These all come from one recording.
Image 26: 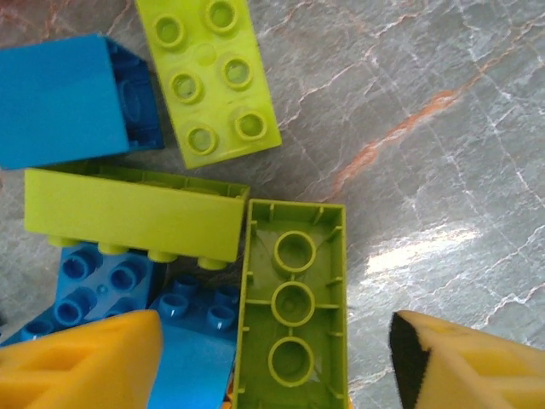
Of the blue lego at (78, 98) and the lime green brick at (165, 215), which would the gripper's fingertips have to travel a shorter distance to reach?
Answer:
the lime green brick
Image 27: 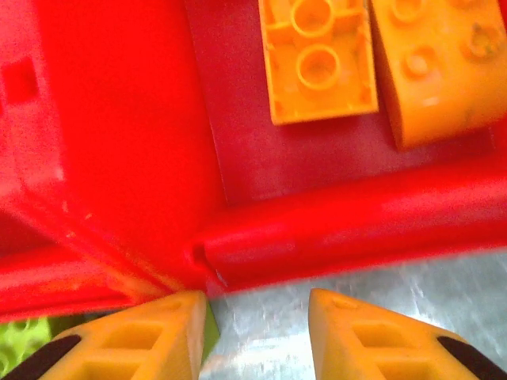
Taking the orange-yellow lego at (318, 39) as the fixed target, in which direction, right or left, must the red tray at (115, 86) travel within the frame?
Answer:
right
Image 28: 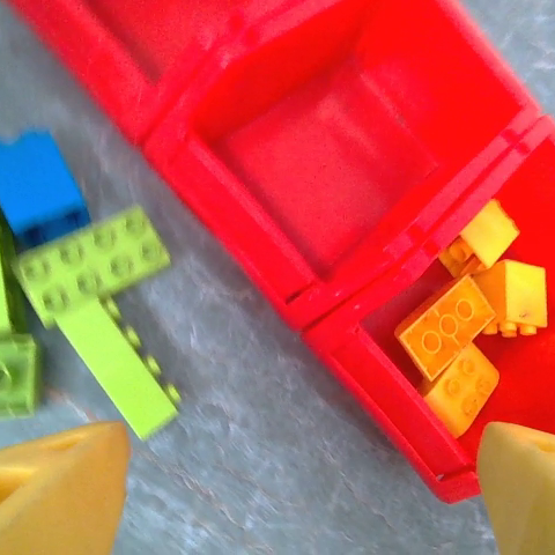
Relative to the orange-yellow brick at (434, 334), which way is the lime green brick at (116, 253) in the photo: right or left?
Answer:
left
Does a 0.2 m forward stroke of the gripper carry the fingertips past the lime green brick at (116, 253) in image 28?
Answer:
yep
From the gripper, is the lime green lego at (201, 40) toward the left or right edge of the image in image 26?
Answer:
left
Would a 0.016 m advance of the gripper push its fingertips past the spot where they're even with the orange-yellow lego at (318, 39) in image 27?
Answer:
nope
